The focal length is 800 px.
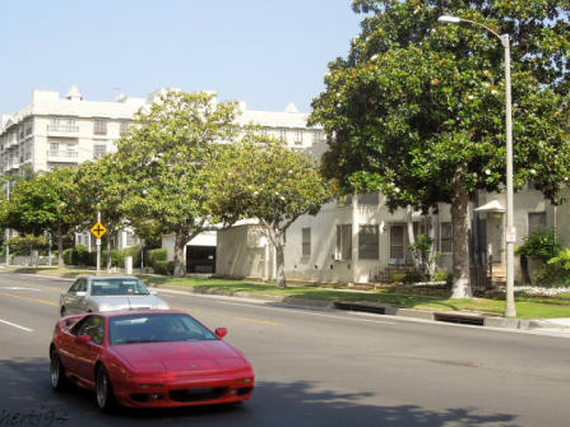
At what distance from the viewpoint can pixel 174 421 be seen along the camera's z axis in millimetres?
9342

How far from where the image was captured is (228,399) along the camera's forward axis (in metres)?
9.66

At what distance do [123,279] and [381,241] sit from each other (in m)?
22.6

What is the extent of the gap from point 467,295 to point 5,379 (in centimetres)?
1956

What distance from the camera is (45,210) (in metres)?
65.9

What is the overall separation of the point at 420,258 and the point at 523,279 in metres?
5.81

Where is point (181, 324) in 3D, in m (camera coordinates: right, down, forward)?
(-1.42, 1.52, 10.94)

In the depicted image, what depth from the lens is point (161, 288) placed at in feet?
142

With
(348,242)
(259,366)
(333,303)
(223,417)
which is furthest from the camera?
(348,242)

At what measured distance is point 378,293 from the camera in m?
34.4

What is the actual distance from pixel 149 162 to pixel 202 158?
11.9 ft

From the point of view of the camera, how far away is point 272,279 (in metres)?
49.2

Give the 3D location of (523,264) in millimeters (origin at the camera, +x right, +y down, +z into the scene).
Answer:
(9968, 2132, 33263)

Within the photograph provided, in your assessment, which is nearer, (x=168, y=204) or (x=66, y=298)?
(x=66, y=298)

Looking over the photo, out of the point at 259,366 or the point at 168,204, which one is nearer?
the point at 259,366

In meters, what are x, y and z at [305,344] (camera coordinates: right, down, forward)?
(0.44, 2.83, 17.16)

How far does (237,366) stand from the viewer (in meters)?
9.80

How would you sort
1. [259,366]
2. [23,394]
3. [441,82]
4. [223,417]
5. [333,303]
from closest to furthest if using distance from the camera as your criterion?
[223,417], [23,394], [259,366], [441,82], [333,303]

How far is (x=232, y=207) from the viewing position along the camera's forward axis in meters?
40.5

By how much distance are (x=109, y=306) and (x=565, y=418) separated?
455 inches

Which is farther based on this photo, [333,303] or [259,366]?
[333,303]

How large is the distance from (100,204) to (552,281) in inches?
1184

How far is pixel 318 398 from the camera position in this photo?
1063 centimetres
